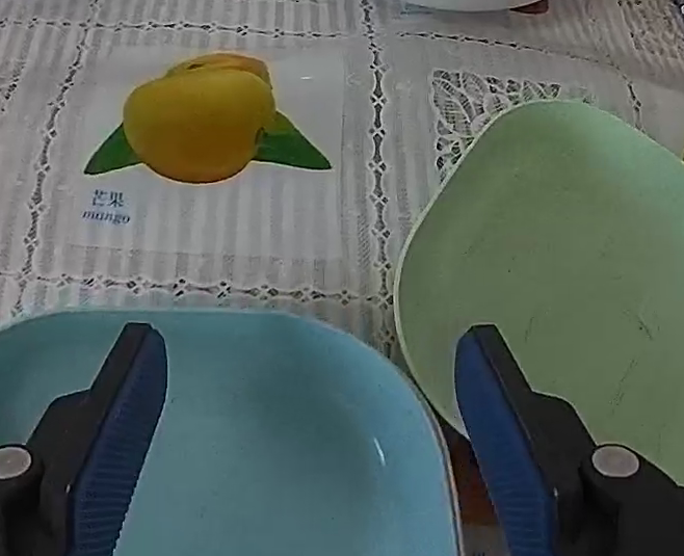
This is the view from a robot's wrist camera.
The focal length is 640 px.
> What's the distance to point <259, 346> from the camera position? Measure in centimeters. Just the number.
18
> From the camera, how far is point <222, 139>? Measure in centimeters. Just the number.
23
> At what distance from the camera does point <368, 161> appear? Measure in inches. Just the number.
9
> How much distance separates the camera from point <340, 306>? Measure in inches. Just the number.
8
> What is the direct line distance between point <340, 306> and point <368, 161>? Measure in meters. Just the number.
0.06
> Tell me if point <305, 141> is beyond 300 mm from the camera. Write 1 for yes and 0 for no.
0
